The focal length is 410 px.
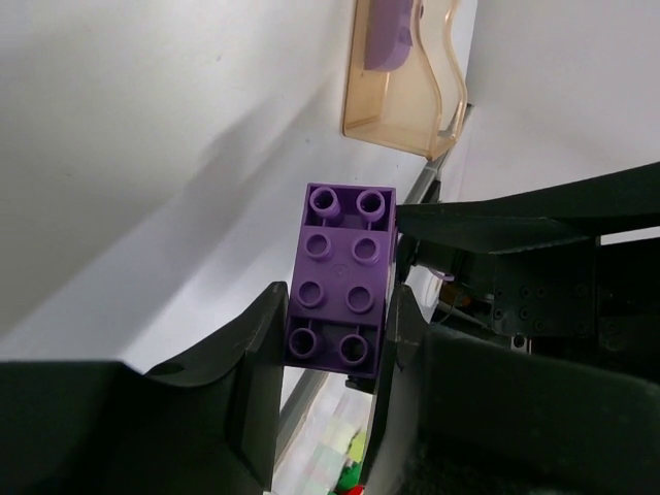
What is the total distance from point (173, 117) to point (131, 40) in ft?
0.093

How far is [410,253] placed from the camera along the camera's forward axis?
0.533m

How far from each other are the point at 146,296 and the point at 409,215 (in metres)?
0.111

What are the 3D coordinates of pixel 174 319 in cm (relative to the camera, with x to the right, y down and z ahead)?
(-7.0, 3.0, 18.1)

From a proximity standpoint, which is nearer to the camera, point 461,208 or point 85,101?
point 85,101

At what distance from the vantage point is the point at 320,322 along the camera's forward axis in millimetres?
132

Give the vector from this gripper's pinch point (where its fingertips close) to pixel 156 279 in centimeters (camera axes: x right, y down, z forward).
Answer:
(-6.4, -0.5, 1.4)

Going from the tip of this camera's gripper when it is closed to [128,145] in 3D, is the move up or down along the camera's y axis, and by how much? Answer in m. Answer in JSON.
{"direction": "up", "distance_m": 0.052}

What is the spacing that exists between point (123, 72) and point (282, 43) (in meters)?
0.088

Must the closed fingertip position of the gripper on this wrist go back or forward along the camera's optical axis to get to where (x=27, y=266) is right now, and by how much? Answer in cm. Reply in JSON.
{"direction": "back", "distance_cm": 3.3}

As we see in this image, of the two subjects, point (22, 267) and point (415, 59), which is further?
point (415, 59)

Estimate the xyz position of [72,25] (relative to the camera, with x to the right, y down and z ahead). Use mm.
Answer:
(-69, -61, 108)

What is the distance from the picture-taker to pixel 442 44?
0.288 meters

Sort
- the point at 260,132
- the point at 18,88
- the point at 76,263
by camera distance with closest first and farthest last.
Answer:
the point at 18,88, the point at 76,263, the point at 260,132

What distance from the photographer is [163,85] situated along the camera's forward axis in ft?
0.455

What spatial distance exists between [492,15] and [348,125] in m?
0.449

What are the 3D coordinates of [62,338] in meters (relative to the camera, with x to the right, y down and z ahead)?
(-0.089, 0.029, 0.133)

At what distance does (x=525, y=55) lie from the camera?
59.2 cm

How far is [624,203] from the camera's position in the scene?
14.0cm

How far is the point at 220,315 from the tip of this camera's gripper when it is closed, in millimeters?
82

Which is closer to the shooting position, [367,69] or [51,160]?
[51,160]

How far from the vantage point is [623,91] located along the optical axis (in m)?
0.566

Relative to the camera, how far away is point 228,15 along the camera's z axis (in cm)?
15.5

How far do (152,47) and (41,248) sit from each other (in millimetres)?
72

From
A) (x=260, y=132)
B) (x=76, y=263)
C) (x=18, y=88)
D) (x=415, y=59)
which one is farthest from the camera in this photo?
(x=415, y=59)

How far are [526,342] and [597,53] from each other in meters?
0.552

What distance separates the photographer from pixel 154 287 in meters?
0.164
